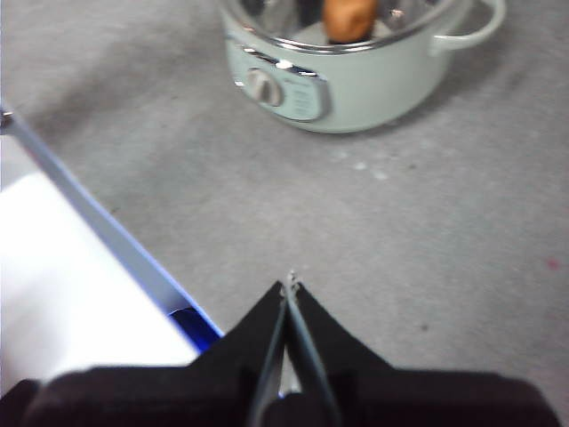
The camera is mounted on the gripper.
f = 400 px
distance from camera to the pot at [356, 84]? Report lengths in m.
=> It's about 0.359 m away.
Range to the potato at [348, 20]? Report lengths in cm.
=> I'd estimate 39.3 cm.
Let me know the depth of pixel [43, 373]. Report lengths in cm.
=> About 38.4 cm.
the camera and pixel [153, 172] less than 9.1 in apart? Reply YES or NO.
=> NO
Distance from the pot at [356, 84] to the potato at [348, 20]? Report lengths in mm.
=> They're about 81 mm apart.
